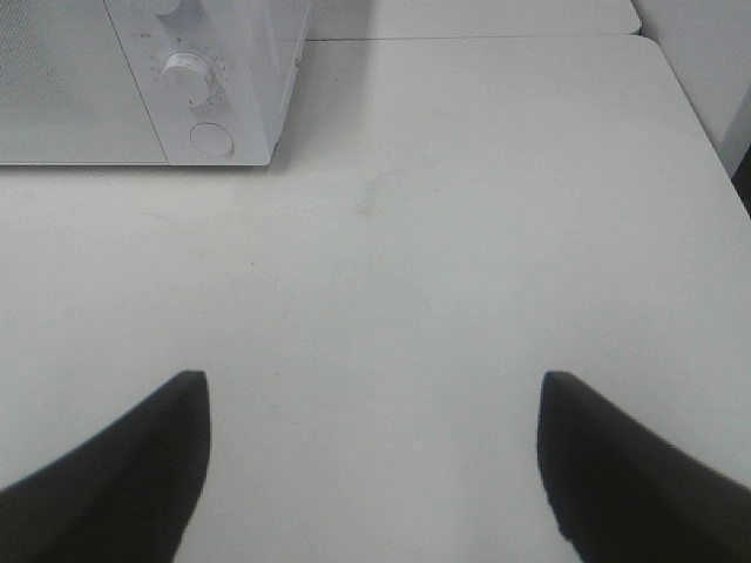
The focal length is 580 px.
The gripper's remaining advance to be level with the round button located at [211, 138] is 41 centimetres.
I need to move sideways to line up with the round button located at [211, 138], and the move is 13 centimetres to the left.
